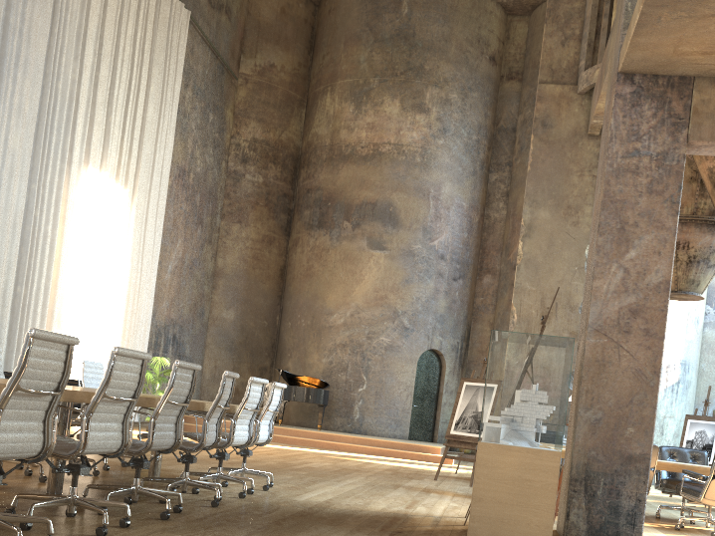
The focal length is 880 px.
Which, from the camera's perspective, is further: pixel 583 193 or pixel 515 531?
pixel 583 193

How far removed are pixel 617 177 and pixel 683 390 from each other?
14.9 metres

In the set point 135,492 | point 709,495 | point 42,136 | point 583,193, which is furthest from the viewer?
point 583,193

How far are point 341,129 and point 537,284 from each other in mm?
9505

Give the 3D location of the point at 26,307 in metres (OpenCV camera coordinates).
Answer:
(-5.00, 0.59, 13.16)

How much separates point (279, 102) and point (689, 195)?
11477 millimetres

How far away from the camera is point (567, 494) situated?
7.00 meters

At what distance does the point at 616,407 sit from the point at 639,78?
270cm

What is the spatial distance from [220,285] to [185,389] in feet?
54.4

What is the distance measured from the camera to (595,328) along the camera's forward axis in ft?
23.6

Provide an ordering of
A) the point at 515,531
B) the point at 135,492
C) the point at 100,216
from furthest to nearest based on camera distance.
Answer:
the point at 100,216 > the point at 515,531 > the point at 135,492

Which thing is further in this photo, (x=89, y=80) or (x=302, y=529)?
(x=89, y=80)

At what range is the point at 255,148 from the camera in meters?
23.0

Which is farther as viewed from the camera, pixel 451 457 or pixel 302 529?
pixel 451 457

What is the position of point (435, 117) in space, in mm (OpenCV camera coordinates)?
(1888, -3605, 22050)

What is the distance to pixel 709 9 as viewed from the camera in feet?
20.9

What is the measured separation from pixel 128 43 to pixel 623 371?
12.1 meters

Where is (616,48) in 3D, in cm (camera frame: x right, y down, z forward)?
(218, -182, 778)

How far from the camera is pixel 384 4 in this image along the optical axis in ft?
73.8

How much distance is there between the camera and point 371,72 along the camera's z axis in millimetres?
22272

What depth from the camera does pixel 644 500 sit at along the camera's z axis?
22.6 feet

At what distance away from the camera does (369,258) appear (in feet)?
70.2

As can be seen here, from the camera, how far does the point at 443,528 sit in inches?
264
